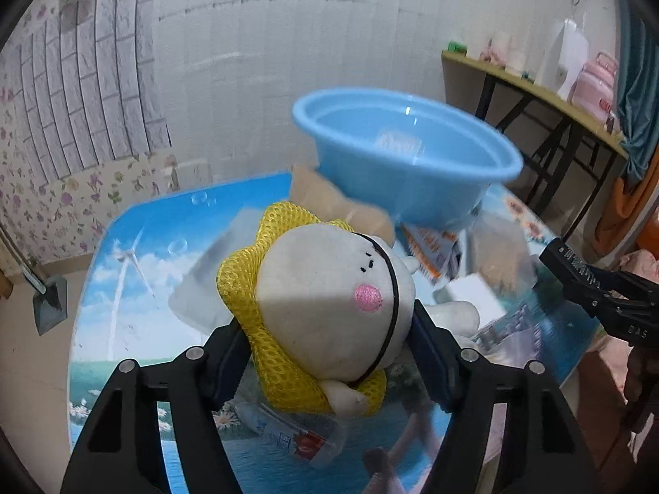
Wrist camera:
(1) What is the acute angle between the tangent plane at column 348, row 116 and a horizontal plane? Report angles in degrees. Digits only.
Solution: 62
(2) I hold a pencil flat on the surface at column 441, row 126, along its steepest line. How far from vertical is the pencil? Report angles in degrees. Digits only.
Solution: 28
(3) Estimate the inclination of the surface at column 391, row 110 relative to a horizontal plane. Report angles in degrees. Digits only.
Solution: 60
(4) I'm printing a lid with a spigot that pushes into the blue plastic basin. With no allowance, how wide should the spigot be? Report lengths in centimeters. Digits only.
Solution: 23.9
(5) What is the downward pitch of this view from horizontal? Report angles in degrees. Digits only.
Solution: 46
